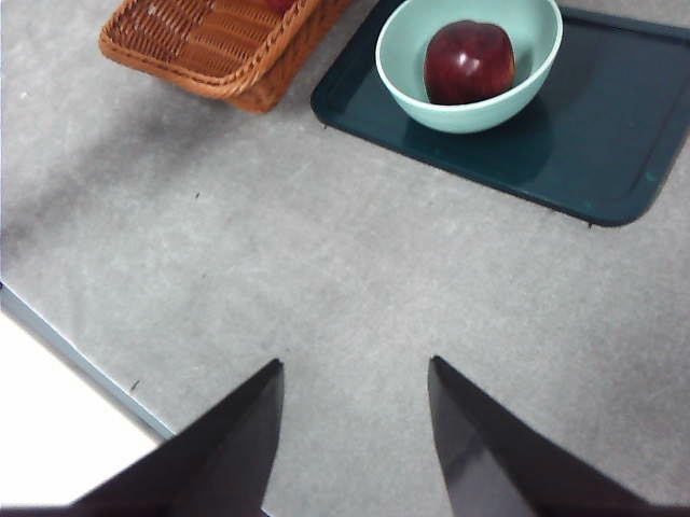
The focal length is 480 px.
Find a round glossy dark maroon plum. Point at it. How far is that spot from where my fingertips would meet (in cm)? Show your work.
Where the fingertips would meet: pixel (357, 373), depth ≈ 12.3 cm
Round glossy dark maroon plum: pixel (468, 61), depth ≈ 31.5 cm
Forward = object depth - fingertip depth = 31.5 - 12.3 = 19.2 cm
Right of the fingertips ≈ 7.3 cm
Down from the fingertips ≈ -15.6 cm
Distance = √(forward² + right² + down²) = √(19.2² + 7.3² + (-15.6)²) = 25.8 cm
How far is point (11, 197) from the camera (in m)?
0.48
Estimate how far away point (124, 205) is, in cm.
43.2
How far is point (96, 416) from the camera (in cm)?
35.2
